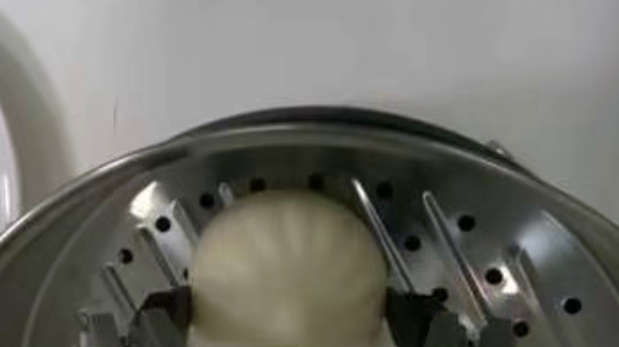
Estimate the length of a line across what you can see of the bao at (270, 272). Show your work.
Real size ≈ 8.3 cm
Endpoints: (188, 272), (387, 272)
Size in pixels = 387 - 188 = 199 px
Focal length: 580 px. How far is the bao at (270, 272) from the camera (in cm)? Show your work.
Depth = focal length × real size / size in pixels = 580 × 8.3 / 199 = 24.2 cm
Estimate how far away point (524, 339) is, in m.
0.241
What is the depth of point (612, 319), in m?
0.232
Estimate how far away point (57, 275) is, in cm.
25.7
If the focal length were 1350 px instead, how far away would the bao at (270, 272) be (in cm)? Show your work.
Depth = focal length × real size / size in pixels = 1350 × 8.3 / 199 = 56.3 cm
